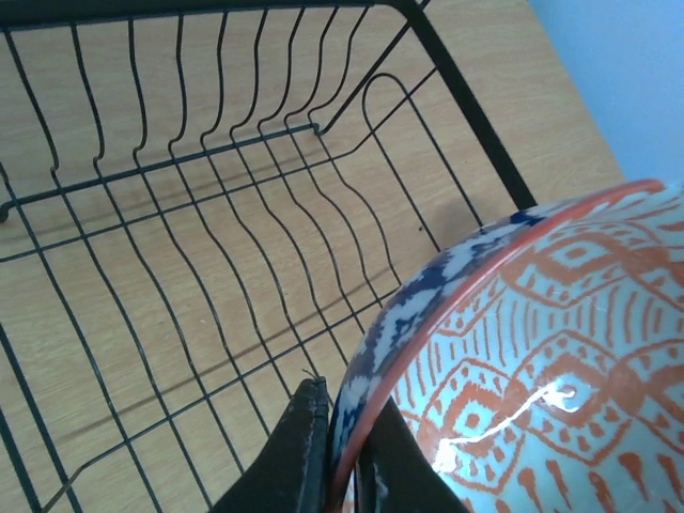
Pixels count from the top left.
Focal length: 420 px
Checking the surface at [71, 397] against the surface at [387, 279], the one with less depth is the surface at [71, 397].
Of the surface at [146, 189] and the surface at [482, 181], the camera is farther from the surface at [482, 181].
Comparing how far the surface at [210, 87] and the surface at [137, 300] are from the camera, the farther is the surface at [210, 87].
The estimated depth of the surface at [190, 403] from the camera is 29.5 centimetres.
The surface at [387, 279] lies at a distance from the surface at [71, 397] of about 26.4 centimetres.
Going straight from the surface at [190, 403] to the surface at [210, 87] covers 27.0 centimetres.
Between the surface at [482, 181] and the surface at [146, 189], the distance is 36.9 centimetres.
